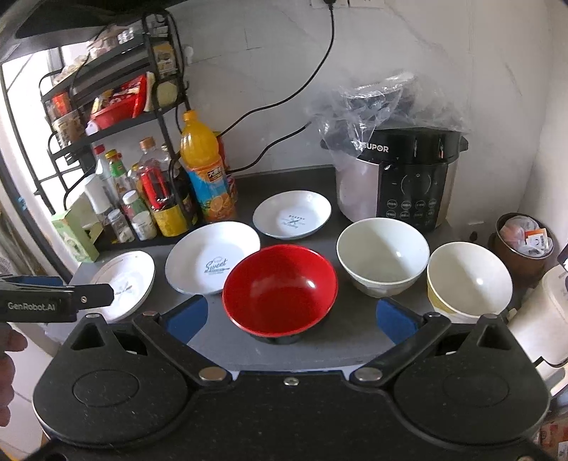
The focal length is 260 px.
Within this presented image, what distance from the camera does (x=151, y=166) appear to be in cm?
51.8

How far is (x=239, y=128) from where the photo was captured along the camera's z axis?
65.2 centimetres

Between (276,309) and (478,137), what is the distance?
0.780 metres

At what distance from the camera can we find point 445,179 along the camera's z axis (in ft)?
1.362

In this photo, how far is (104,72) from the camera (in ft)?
1.620

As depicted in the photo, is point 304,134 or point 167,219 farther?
point 304,134

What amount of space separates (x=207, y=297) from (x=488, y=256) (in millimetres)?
526

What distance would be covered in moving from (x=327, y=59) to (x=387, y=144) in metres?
0.323

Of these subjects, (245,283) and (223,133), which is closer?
(245,283)

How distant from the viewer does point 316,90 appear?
59.0cm

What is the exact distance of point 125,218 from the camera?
24.21 inches

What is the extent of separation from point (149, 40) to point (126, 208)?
425 mm

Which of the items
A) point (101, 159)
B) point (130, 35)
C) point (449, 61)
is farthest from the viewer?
point (101, 159)

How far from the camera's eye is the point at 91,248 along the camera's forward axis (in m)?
0.606

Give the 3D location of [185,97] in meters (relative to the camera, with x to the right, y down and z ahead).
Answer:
(-0.256, -0.332, 0.569)

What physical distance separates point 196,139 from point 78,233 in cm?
43.4

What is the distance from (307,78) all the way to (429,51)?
0.341 m

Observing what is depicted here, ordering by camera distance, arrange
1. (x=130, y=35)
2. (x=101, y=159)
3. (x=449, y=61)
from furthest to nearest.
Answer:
(x=101, y=159)
(x=449, y=61)
(x=130, y=35)

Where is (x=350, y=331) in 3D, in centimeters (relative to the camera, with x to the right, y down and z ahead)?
(9.8, 15.8, 39.0)

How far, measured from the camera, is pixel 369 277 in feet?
1.516

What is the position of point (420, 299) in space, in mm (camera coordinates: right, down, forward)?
(229, 118, 408)

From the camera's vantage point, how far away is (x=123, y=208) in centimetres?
61.7

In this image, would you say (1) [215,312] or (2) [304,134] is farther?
(2) [304,134]
